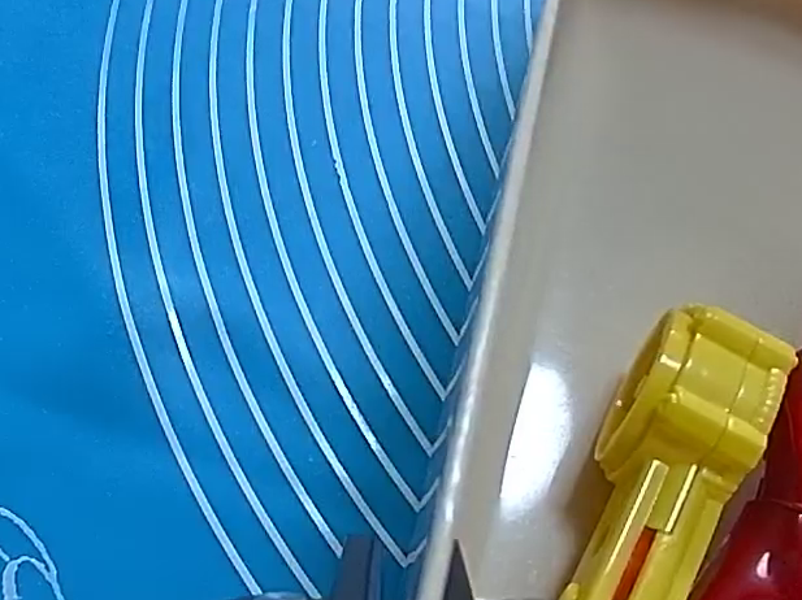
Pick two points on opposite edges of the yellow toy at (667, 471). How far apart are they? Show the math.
Actual size ≈ 3.0 cm
Endpoints: (598, 436), (728, 502)
Size in the image = √((728 - 598)² + (502 - 436)²) = 146 px
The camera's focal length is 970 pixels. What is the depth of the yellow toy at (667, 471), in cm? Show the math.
Depth = focal length · actual size / size in the image = 970 · 3.0 / 146 = 19.9 cm
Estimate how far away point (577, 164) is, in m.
0.25
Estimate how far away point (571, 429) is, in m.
0.22
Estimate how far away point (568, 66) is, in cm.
26.3
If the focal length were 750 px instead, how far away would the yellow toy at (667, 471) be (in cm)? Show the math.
Depth = focal length · actual size / size in the image = 750 · 3.0 / 146 = 15.4 cm
